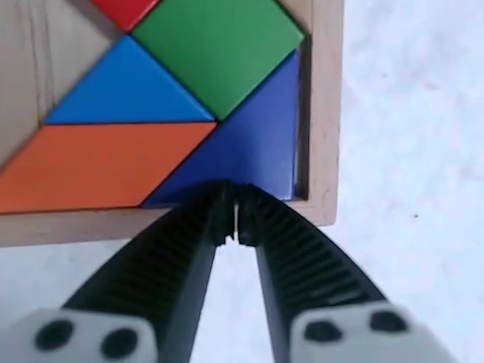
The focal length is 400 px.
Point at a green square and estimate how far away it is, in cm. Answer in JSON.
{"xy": [219, 34], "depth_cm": 11.0}
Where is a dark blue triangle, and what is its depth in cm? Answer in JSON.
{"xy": [259, 145], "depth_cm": 12.2}
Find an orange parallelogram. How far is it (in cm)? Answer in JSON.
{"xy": [90, 163], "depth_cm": 11.5}
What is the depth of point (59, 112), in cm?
11.0
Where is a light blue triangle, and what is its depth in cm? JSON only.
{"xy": [124, 89], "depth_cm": 11.1}
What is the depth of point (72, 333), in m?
0.073
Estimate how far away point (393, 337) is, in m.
0.073
